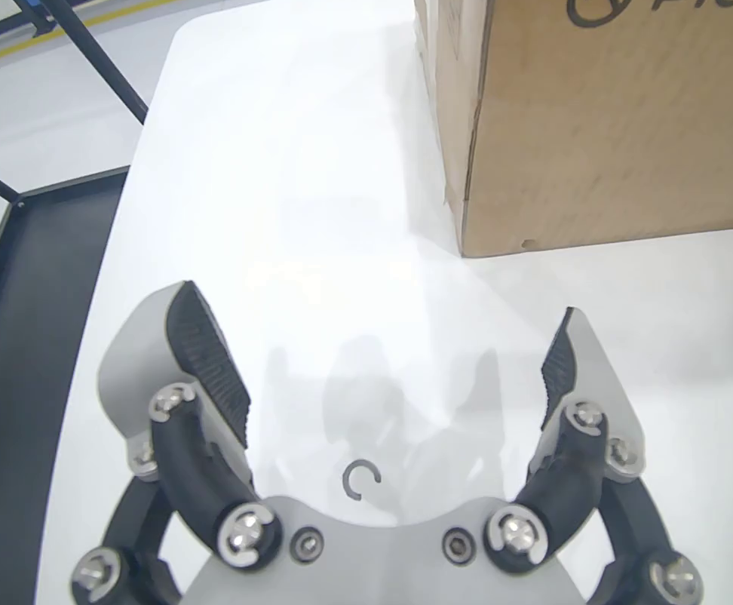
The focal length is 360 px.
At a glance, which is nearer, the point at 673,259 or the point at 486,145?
the point at 486,145

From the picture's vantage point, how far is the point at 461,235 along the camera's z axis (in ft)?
0.64

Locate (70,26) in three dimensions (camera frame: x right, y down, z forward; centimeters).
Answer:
(-38.2, -35.3, 43.5)

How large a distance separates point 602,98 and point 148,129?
13.90 inches

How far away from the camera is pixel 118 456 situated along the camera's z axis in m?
0.21

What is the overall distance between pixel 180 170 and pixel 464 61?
0.25 meters

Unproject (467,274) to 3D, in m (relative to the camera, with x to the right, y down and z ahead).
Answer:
(0.061, -0.017, 0.212)

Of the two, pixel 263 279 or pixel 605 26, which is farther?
pixel 263 279

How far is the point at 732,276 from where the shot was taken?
179mm

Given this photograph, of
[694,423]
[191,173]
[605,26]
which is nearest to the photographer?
[605,26]

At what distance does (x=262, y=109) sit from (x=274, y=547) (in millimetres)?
327

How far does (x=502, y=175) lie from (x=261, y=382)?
16.4cm

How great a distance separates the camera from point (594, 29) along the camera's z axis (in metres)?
0.09

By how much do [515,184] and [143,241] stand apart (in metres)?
0.25

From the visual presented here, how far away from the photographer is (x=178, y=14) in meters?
1.73

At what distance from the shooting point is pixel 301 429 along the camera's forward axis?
0.19 metres

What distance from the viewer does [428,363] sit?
0.640 ft

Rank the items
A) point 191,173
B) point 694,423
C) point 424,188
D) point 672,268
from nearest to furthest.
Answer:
1. point 694,423
2. point 672,268
3. point 424,188
4. point 191,173

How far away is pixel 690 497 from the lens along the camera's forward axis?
0.15 meters

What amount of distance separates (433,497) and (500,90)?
6.77 inches

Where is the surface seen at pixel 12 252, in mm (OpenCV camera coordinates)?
(-648, -91, 650)

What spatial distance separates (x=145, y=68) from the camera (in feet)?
5.15

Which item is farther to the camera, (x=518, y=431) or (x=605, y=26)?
(x=518, y=431)
